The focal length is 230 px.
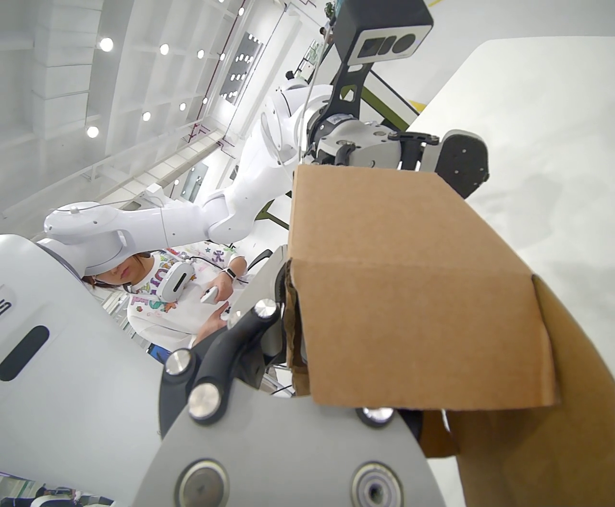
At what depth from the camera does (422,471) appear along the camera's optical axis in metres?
0.04

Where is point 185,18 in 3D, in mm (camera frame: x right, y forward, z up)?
(-2271, 4120, 4239)

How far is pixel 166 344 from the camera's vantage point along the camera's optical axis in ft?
2.56

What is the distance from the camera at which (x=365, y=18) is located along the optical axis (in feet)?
0.48

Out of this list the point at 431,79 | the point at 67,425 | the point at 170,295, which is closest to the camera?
the point at 67,425

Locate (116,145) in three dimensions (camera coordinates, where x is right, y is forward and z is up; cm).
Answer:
(-370.6, 437.2, 185.3)

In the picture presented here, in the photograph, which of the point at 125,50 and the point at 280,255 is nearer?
the point at 280,255

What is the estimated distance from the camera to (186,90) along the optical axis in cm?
525.3

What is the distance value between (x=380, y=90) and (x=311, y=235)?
52.12 inches

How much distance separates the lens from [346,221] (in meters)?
0.09

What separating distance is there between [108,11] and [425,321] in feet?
18.92

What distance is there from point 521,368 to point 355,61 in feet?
0.68

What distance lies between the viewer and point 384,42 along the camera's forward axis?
16.0 cm

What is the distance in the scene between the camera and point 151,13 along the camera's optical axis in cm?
359.2

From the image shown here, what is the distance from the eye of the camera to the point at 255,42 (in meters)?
5.21

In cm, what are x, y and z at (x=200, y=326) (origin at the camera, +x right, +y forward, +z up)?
(-37.2, 81.8, -31.5)

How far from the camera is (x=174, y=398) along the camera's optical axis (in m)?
0.06

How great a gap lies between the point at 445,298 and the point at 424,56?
225.4cm

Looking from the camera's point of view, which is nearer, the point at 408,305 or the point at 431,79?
the point at 408,305

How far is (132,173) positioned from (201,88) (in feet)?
9.00

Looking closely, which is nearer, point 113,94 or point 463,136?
point 463,136

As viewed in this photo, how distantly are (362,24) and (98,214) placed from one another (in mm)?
524

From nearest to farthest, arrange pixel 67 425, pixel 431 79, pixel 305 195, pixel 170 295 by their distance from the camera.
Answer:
pixel 305 195 → pixel 67 425 → pixel 170 295 → pixel 431 79
